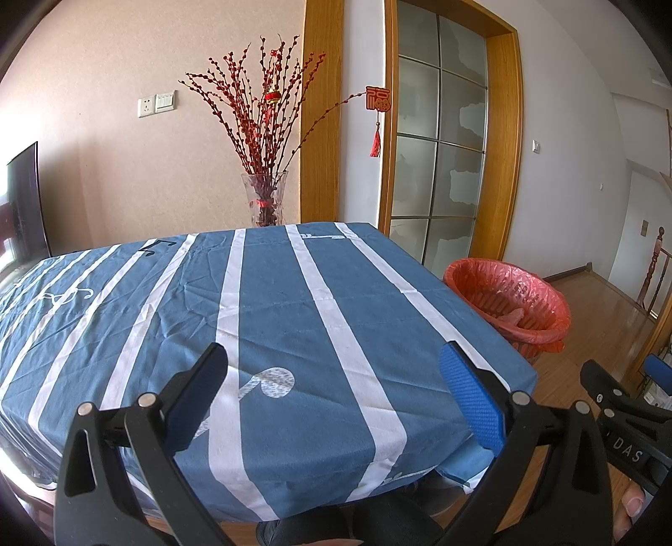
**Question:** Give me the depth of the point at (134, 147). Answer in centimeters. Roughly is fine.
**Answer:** Roughly 70 cm

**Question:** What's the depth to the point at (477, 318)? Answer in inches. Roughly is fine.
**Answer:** Roughly 13 in

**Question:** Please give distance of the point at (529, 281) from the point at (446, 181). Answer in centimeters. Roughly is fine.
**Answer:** Roughly 123 cm

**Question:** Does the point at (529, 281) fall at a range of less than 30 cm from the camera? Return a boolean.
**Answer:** False

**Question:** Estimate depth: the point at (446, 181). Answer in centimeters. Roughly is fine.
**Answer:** Roughly 149 cm

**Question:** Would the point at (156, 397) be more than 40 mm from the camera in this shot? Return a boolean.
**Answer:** True

